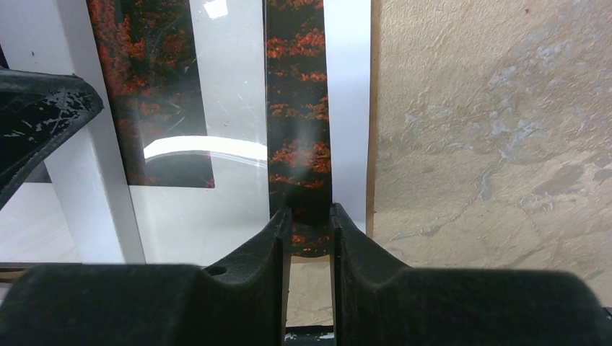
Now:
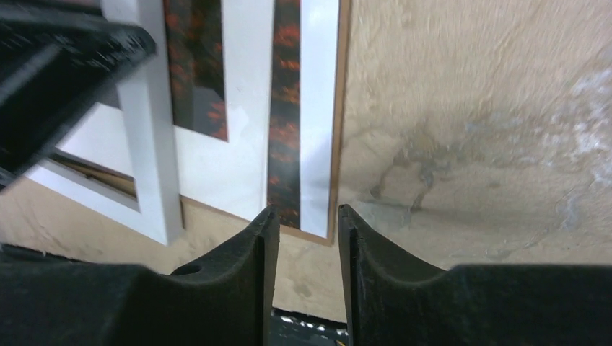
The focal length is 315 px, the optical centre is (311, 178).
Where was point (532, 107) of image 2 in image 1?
[461, 99]
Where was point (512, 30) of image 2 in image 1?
[448, 28]
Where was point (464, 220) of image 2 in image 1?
[402, 206]
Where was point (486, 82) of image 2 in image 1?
[425, 76]
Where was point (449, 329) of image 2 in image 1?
on the gripper
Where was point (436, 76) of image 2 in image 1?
[380, 70]
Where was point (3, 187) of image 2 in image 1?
moved
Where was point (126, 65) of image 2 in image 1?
moved
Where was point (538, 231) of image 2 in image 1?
[461, 205]
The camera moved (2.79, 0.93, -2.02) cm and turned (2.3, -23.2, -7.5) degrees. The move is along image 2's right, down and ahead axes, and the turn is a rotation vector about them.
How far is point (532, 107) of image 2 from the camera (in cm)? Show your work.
In image 1: (461, 99)
Lens distortion: small
Without the rotation = (461, 99) rotated by (-2.3, 23.2, 7.5) degrees = (679, 124)
Parallax in x = 679 − 532 = 147 px
Pixels from centre = 679 − 311 = 368 px
Depth = (focal length × move right − pixels from centre × move ahead) / parallax = (315 × 2.79 − 368 × (-2.02)) / 147 = (878.85 − (-743.36)) / 147 = 1622.21 / 147 = 11.0 cm
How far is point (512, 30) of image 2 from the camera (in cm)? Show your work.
In image 1: (448, 28)
Lens distortion: small
Without the rotation = (448, 28) rotated by (-2.3, 23.2, 7.5) degrees = (667, 29)
Parallax in x = 667 − 512 = 155 px
Pixels from centre = 667 − 311 = 356 px
Depth = (focal length × move right − pixels from centre × move ahead) / parallax = (315 × 2.79 − 356 × (-2.02)) / 155 = (878.85 − (-719.12)) / 155 = 1597.97 / 155 = 10.3 cm
